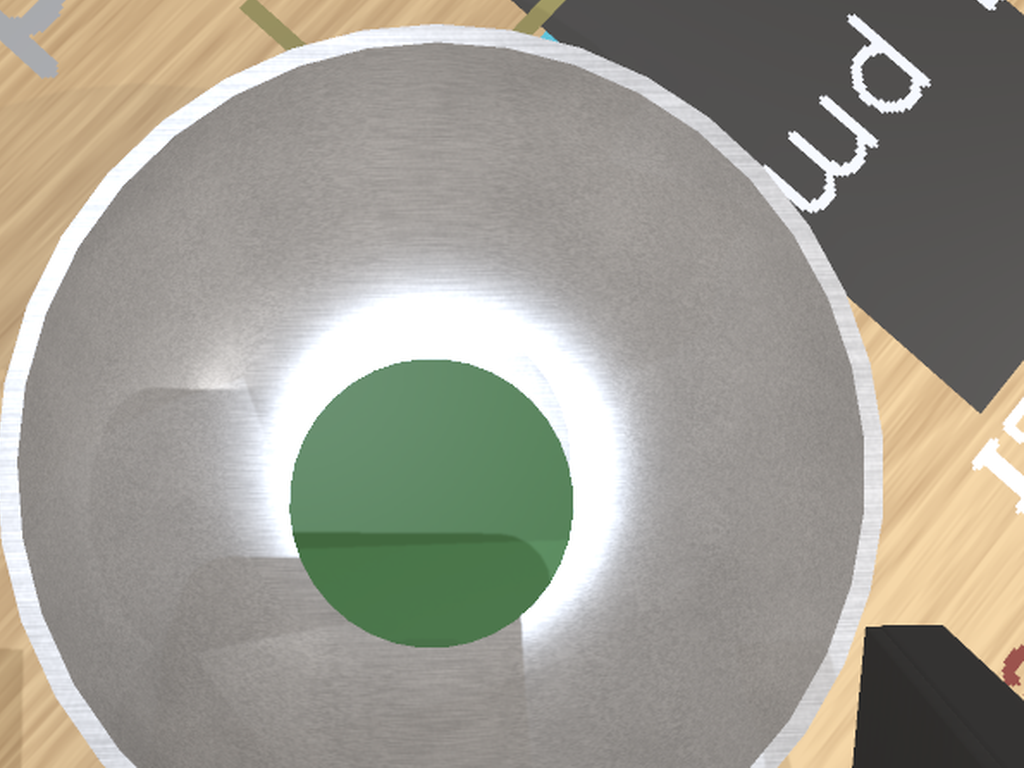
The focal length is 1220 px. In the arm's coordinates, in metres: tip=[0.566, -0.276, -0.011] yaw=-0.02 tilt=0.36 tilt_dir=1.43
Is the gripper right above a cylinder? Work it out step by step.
Cylinder: at (431, 503)
Going straight down, the gripper lands at: (354, 630)
Error right in the picture ≈ 0.010 m
Error up in the picture ≈ 0.023 m
Picture right, in the arm's axes = (cos(yaw), sin(yaw)) = (cos(-0.02), sin(-0.02)) = (1.000, -0.020)
Picture up, in the arm's axes = (-sin(yaw), cos(yaw)) = (0.020, 1.000)
Move = error right × picture right + error up × picture up = 0.010 × (1.000, -0.020) + 0.023 × (0.020, 1.000) = (0.010, 0.023) m
Goal = tip + move = (0.566, -0.276) + (0.010, 0.023) = (0.576, -0.253) m
Distance to move = √(0.010² + 0.023²) = 0.025 m
Lined up (within 0.02 m)? 0.025 ≥ 0.02, so no
